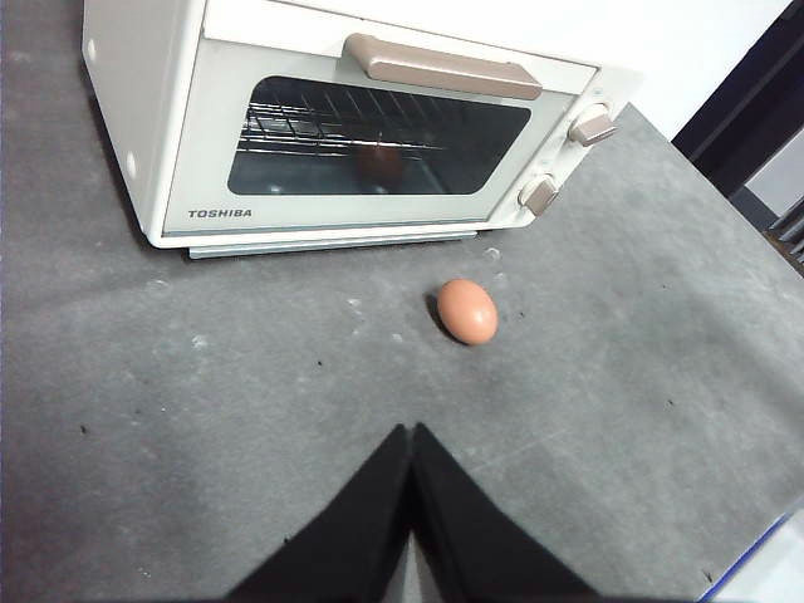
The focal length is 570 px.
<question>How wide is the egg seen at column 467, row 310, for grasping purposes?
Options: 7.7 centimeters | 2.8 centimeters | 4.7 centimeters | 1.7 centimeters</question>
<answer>4.7 centimeters</answer>
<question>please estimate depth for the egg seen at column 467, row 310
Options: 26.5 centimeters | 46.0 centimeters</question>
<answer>46.0 centimeters</answer>
